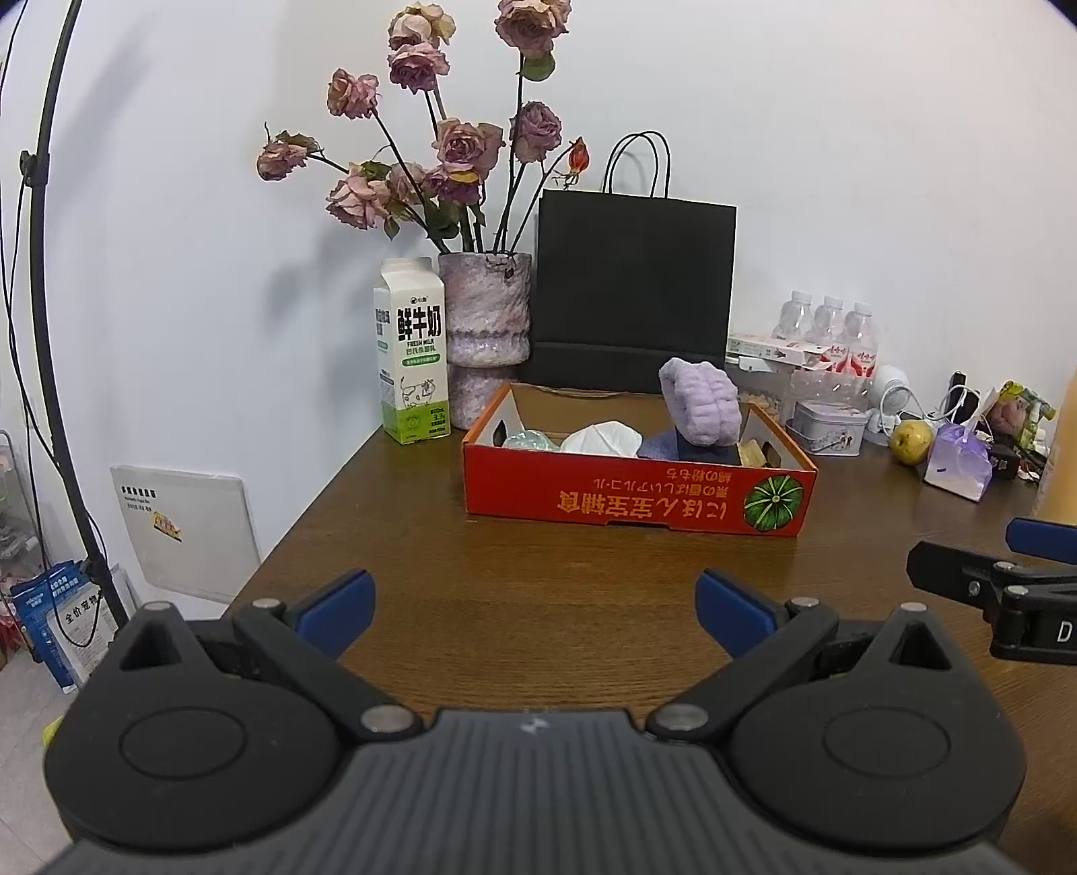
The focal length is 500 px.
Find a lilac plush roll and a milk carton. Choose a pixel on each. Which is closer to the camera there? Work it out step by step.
Lilac plush roll: pixel (701, 402), depth ≈ 42.4 cm
Milk carton: pixel (412, 361), depth ≈ 60.3 cm
Compare the depths: 42.4 < 60.3
Closer to the camera: lilac plush roll
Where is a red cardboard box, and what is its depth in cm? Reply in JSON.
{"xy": [637, 499], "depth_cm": 44.0}
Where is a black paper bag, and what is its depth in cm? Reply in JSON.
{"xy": [633, 290], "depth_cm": 61.1}
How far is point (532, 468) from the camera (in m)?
0.44
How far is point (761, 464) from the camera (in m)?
0.54
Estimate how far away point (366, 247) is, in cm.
70.7
